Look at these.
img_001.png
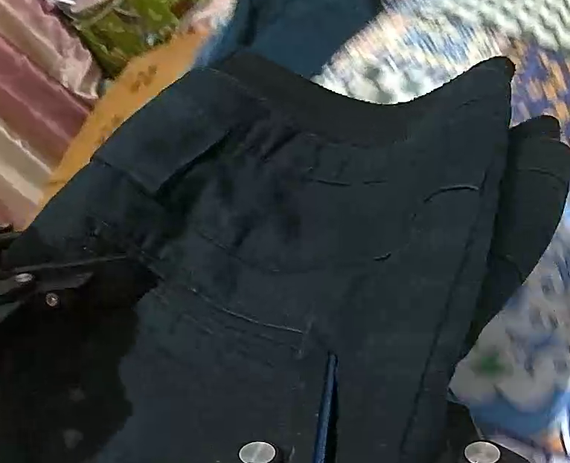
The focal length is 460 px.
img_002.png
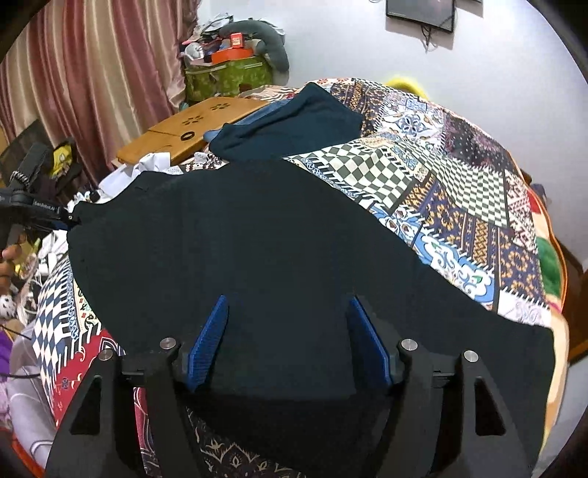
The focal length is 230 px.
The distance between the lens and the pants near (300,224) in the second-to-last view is 0.17 m.
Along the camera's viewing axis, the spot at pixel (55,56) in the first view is 1.64 m out.
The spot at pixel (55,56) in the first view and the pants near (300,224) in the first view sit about 1.91 m from each other.
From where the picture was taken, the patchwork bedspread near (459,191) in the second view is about 0.34 m away.
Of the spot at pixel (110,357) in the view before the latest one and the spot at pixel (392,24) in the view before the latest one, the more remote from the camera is the spot at pixel (392,24) in the view before the latest one.
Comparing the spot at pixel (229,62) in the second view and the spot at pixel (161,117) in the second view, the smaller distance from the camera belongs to the spot at pixel (229,62) in the second view.
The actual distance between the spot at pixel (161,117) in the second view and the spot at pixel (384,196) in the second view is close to 1.70 m.
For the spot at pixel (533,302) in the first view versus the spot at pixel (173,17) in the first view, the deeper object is the spot at pixel (173,17) in the first view.
